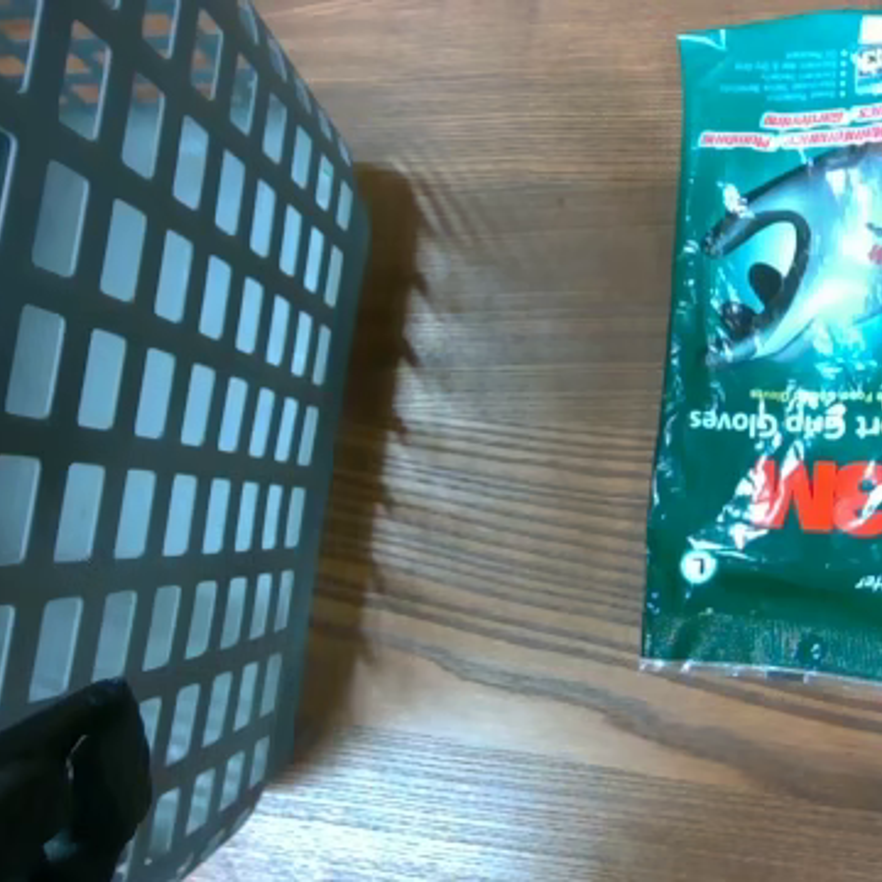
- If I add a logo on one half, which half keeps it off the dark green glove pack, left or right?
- Left
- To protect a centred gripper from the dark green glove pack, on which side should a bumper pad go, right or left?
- Right
